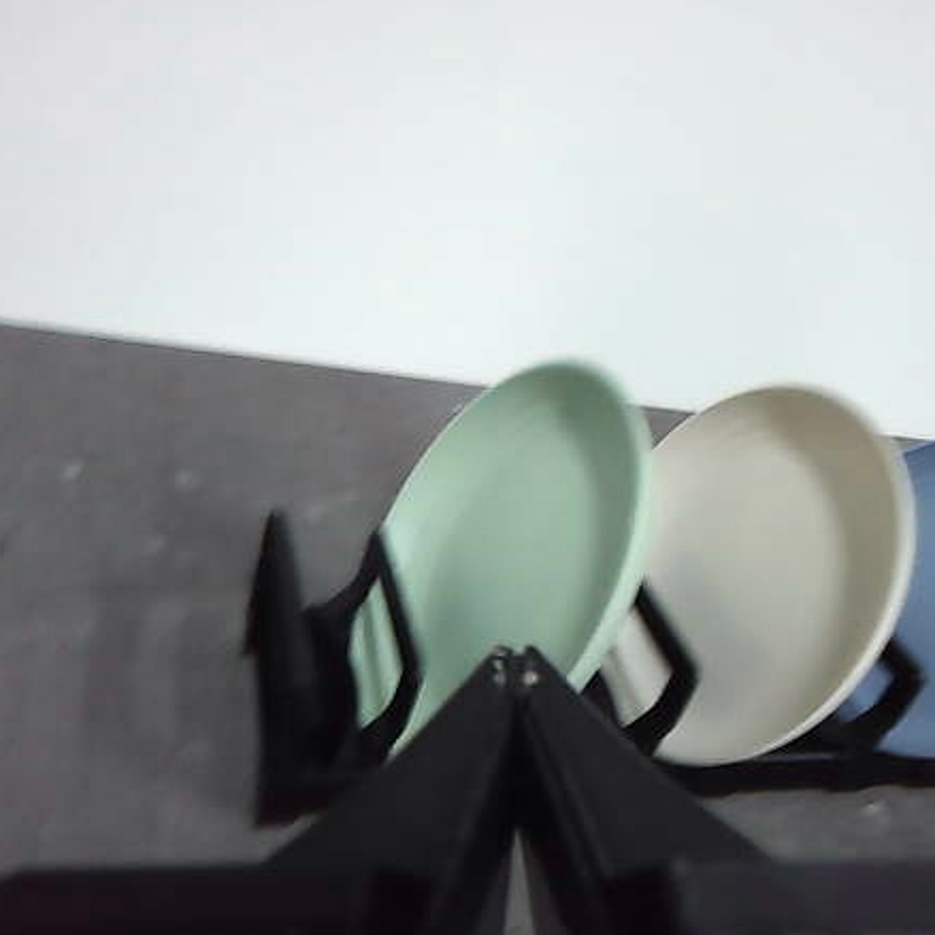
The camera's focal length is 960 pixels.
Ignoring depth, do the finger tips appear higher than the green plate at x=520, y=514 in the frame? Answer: no
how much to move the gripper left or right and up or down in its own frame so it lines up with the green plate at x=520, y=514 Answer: right 2 mm, then down 109 mm
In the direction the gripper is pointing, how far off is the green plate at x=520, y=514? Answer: 335 mm
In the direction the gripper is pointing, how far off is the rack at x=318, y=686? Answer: 287 mm
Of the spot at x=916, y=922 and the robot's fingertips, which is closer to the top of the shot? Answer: the robot's fingertips
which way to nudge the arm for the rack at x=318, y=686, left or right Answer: left
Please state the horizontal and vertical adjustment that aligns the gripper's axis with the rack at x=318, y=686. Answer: left 93 mm, then down 176 mm
